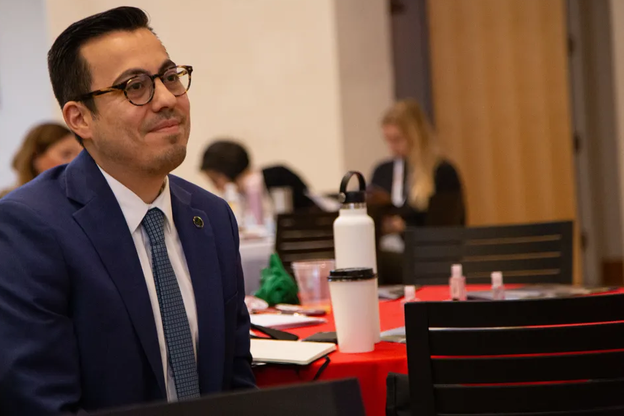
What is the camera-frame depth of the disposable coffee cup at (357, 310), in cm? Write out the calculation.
Edges: (351, 268), (358, 353)
True span across the view: about 18.9 cm
Span in the image = sqrt((358 - 351)^2 + (353 - 268)^2) = 85 px
Focal length: about 1800 px
Distance from the camera = focal length * true span / span in the image = 1800 * 18.9 / 85 = 400.2 cm
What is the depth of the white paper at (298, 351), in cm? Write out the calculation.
Edges: (250, 346), (336, 349)
True span across the view: about 18.7 cm
Span in the image = sqrt((336 - 250)^2 + (349 - 346)^2) = 86 px
Distance from the camera = focal length * true span / span in the image = 1800 * 18.7 / 86 = 391.4 cm
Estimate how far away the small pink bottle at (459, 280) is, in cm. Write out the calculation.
Edges: (456, 263), (458, 300)
True span across the view: about 9.9 cm
Span in the image = sqrt((458 - 456)^2 + (300 - 263)^2) = 37 px
Distance from the camera = focal length * true span / span in the image = 1800 * 9.9 / 37 = 481.6 cm
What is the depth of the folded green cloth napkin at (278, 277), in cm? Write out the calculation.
Edges: (274, 252), (274, 305)
True span across the view: about 15.7 cm
Span in the image = 305 - 252 = 53 px
Distance from the camera = focal length * true span / span in the image = 1800 * 15.7 / 53 = 533.2 cm
